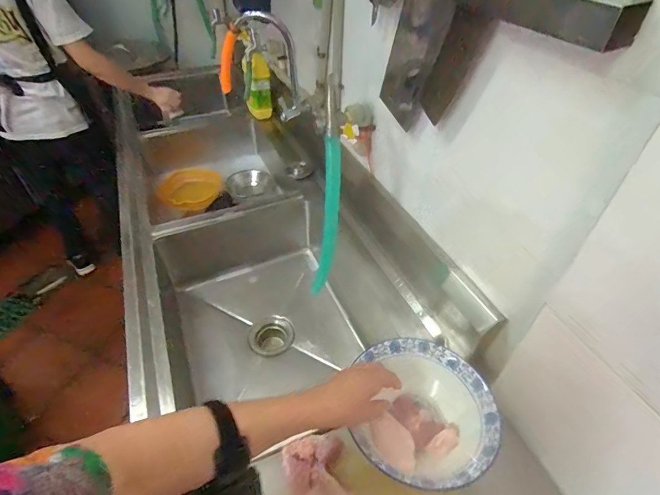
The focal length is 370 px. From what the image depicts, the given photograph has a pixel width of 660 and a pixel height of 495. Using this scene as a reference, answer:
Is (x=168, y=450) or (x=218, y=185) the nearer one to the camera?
(x=168, y=450)

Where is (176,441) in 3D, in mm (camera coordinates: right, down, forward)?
(-145, 183, 351)

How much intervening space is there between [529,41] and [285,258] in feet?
2.59

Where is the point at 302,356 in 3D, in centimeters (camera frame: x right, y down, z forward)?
(-6.7, 26.3, 89.3)

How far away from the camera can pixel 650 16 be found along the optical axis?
0.33 metres

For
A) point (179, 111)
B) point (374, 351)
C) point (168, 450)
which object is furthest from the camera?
point (179, 111)

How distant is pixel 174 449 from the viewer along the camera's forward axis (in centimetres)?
34.7

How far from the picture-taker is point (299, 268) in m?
1.09

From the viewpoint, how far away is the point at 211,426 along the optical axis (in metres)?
0.37

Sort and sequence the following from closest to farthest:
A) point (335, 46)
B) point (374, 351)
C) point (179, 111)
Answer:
1. point (374, 351)
2. point (335, 46)
3. point (179, 111)

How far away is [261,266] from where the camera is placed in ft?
3.50

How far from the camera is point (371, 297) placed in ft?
3.28

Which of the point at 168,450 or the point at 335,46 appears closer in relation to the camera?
the point at 168,450

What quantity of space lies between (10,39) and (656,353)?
62.65 inches

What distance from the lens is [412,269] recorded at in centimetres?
95.5

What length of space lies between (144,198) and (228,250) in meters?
0.35

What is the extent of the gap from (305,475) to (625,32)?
618 mm

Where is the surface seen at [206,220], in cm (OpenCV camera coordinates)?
(-31.5, -6.9, 94.9)

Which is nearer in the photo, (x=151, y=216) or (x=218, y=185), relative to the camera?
(x=151, y=216)

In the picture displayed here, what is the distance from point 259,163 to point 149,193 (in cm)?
40.6

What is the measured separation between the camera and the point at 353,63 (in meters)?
0.83

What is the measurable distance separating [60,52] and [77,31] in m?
0.09

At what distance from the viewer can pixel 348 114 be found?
2.583ft
